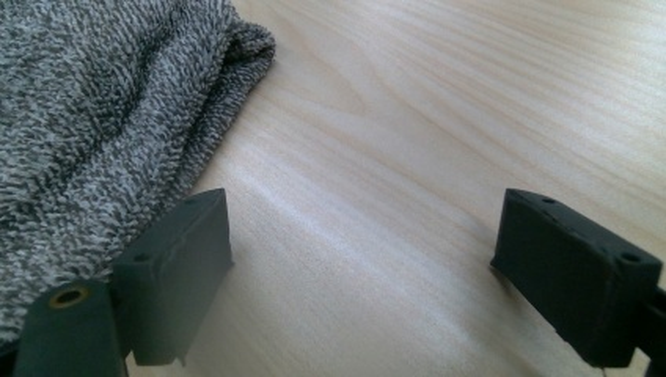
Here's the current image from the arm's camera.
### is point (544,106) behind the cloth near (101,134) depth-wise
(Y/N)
Y

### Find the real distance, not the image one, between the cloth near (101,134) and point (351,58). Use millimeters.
roughly 96 mm

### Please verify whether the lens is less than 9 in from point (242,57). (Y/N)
Y

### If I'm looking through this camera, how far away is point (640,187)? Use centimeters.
Around 11.4 cm.

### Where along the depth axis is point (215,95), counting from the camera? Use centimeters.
The depth is 12.7 cm.

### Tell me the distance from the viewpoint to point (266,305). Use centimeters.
The camera is 9.8 cm from point (266,305).

